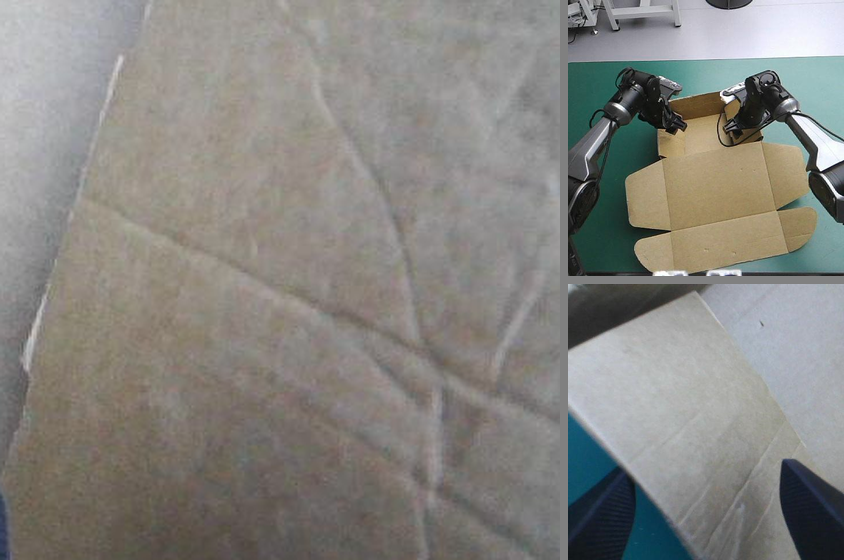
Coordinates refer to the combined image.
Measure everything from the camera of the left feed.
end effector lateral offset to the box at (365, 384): 15mm right
